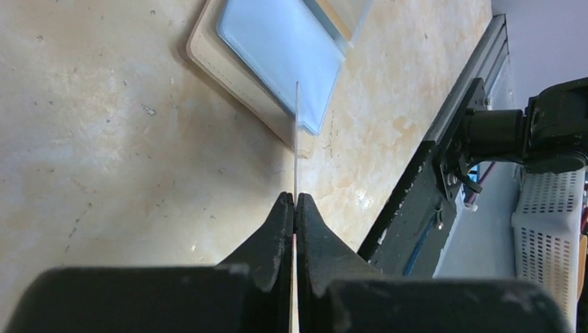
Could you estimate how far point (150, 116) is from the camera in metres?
0.15

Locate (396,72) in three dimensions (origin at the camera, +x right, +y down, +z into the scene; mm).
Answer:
(90, -82, 324)

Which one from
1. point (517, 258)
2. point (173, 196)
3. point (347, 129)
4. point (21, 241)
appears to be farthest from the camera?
point (517, 258)

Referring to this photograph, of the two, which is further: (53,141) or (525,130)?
(525,130)

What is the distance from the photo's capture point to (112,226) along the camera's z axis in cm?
14.4

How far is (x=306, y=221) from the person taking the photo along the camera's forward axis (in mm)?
111

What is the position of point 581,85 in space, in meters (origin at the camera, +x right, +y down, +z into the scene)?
(0.289, -0.081, 0.366)

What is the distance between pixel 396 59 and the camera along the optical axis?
0.32 meters

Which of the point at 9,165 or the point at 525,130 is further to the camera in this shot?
the point at 525,130

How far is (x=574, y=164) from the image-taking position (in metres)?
0.37

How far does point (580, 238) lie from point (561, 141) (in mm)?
414

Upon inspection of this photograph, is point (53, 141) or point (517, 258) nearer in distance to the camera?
point (53, 141)

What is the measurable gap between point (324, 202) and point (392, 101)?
0.13m

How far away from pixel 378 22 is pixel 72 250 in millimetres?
263

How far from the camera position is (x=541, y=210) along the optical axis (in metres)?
0.70

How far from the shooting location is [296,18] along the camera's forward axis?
0.20 meters

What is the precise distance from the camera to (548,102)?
38.3 centimetres

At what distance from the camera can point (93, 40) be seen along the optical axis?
0.13 m

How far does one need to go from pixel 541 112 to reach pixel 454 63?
0.11m

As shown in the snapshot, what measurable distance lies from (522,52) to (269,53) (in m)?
0.65

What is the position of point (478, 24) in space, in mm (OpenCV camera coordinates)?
(260, -201, 515)

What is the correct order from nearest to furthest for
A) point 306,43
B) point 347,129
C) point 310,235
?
1. point 310,235
2. point 306,43
3. point 347,129

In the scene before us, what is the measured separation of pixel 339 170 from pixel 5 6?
20.0 centimetres
